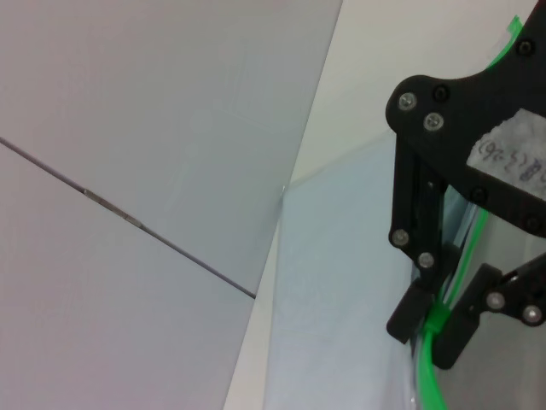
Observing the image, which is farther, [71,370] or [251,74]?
[251,74]

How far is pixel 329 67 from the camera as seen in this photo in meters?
0.557

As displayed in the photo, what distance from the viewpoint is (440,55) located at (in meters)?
0.436

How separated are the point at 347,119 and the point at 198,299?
0.712 feet

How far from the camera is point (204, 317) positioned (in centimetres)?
41.7

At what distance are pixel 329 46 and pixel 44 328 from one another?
0.411 meters

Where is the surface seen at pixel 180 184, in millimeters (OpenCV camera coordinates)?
(-70, -19, 416)

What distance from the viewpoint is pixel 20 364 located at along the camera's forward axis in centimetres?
32.2

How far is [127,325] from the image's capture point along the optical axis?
1.221ft

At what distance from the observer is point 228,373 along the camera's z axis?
0.426 meters

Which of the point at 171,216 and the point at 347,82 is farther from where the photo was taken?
the point at 347,82

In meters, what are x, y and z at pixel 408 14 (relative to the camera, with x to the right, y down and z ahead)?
(0.133, -0.182, 0.495)

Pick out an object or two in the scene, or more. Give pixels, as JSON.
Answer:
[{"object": "green document bag", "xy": [333, 282]}]

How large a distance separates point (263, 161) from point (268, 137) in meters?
0.024

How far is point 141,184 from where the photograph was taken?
0.392m

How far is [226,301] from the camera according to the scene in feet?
1.423

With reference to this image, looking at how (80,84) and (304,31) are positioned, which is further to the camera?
(304,31)

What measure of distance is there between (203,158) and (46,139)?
0.127 m
